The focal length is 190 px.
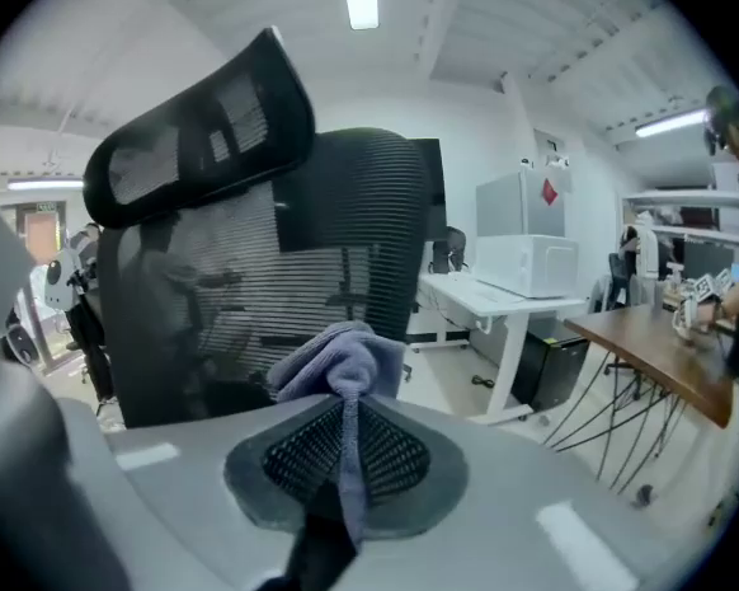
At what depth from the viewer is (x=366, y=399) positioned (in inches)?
3.81

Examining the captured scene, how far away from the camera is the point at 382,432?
0.259 ft

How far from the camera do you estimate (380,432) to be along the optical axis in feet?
0.265

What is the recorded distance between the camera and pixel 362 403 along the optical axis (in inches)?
3.74

